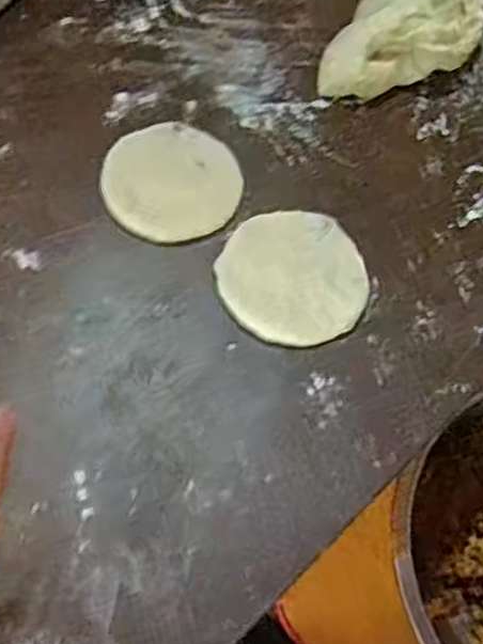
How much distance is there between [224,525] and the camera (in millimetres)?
429

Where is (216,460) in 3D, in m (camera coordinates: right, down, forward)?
(-0.015, 0.083, 0.446)

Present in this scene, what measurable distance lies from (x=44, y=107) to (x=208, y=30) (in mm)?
162

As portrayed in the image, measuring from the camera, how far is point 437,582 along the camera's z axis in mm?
597

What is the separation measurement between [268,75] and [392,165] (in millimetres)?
128

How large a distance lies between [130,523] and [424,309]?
0.808ft

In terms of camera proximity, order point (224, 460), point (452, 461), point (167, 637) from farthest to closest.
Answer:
point (452, 461) → point (224, 460) → point (167, 637)

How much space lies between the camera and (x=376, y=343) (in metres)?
0.50

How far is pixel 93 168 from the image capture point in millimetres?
546

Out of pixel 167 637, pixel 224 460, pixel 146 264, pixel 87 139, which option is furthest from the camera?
pixel 87 139

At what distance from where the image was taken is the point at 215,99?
23.44 inches

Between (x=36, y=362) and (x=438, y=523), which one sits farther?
(x=438, y=523)

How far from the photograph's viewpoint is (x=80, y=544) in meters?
0.41

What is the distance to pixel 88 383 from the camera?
462mm

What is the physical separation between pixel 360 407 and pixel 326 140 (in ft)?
0.74

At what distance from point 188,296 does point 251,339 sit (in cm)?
5.2

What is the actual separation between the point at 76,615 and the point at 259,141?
0.36 metres

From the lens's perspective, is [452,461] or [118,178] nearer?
[118,178]

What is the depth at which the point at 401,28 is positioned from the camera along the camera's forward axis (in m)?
0.59

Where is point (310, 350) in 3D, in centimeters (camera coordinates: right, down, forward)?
(4.4, 1.9, 49.0)

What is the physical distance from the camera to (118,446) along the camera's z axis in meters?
0.44

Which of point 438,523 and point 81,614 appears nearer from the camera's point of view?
point 81,614

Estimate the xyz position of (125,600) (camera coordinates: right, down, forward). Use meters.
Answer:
(-0.063, 0.152, 0.400)
